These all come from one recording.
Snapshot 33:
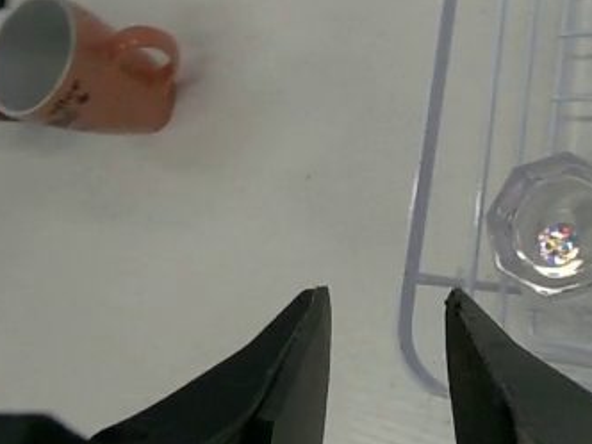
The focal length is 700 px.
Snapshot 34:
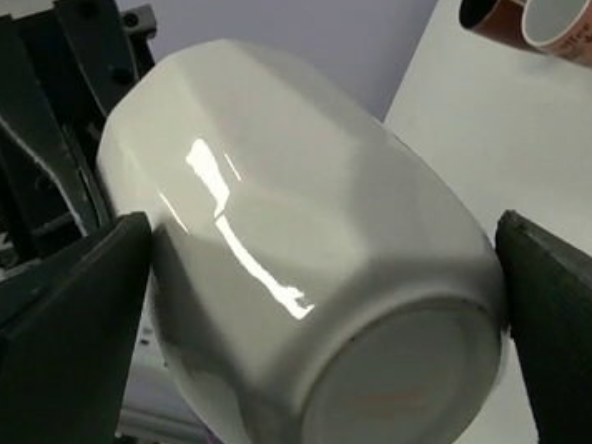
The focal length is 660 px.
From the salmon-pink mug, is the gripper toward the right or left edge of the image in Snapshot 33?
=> right
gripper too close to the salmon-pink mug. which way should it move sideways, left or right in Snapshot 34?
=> left
